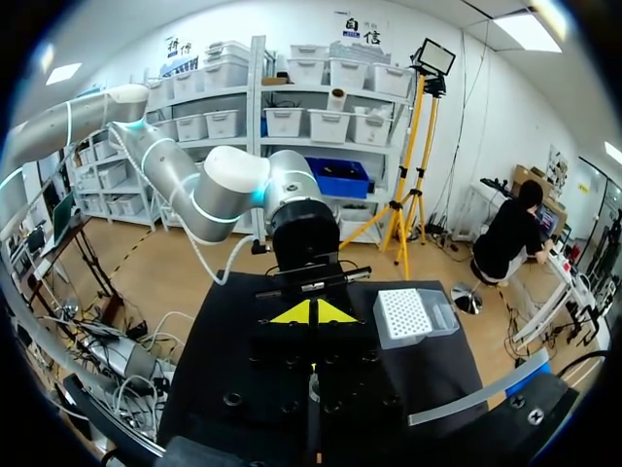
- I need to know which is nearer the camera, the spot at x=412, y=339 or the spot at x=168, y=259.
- the spot at x=412, y=339
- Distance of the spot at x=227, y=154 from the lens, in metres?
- about 0.29 m
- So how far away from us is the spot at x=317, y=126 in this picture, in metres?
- about 1.30 m
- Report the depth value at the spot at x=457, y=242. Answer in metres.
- about 2.11 m
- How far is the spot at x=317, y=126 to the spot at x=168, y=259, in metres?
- about 1.74 m
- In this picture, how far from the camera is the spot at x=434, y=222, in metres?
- about 2.30 m
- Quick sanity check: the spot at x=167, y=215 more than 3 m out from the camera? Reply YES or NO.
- NO
